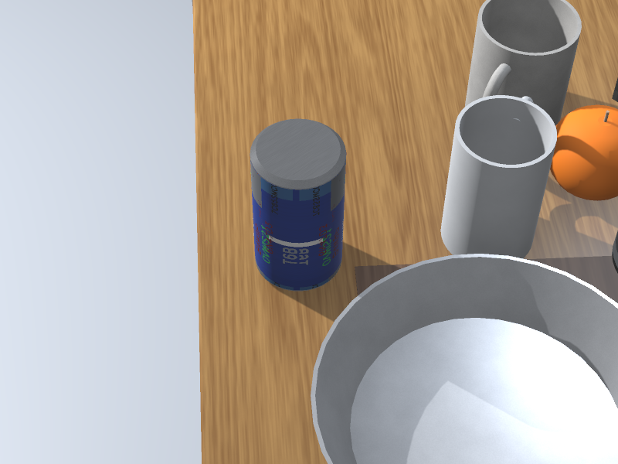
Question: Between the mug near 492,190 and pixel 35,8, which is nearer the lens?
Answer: the mug near 492,190

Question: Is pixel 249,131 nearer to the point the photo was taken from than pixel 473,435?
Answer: nope

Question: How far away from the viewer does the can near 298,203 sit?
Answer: 80.8 centimetres

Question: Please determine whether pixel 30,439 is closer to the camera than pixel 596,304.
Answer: nope

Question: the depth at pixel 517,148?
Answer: 89.1 centimetres

